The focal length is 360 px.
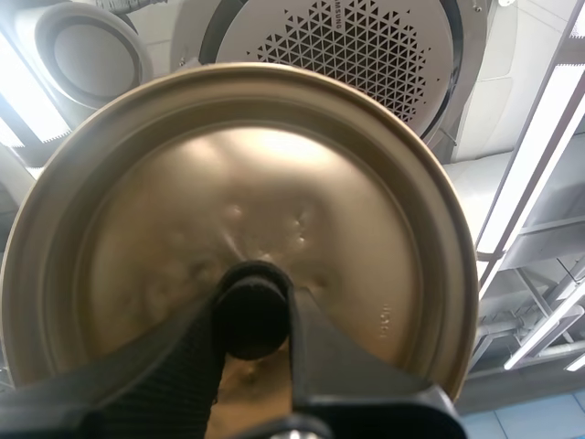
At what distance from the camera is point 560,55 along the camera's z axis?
135.1 centimetres

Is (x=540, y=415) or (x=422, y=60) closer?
(x=422, y=60)

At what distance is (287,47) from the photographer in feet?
3.464

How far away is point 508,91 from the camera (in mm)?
1292

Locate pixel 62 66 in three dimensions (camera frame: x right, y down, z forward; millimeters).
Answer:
(-756, -486, 1124)

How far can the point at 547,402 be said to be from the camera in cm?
527.3

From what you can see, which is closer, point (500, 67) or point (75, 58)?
point (75, 58)

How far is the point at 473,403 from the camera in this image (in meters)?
5.524

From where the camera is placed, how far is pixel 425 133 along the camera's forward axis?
55.28 inches

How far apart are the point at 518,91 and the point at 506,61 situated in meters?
0.668

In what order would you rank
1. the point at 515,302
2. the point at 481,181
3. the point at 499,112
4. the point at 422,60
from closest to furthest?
the point at 422,60, the point at 499,112, the point at 481,181, the point at 515,302

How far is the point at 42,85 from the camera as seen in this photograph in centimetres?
114.8

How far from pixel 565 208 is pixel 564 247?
33.2 cm

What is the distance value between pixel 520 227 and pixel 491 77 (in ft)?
3.770

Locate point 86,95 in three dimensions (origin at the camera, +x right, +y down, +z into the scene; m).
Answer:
(-0.721, -0.416, 1.193)

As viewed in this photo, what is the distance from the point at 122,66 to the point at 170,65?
0.178 meters

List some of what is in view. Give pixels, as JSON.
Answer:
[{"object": "lid", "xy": [366, 220]}]

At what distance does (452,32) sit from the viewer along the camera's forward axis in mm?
1140
